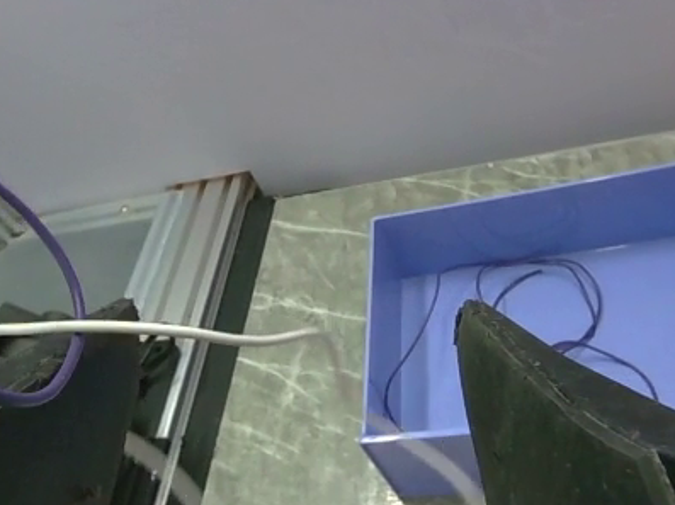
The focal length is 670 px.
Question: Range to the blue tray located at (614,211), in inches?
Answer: 17.4

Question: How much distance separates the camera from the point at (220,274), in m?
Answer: 0.595

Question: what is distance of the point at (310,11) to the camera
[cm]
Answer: 51.8

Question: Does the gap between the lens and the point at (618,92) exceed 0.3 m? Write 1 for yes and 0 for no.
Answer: 1

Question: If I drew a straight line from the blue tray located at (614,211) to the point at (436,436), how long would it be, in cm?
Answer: 20.4

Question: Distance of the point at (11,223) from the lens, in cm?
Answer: 74.0

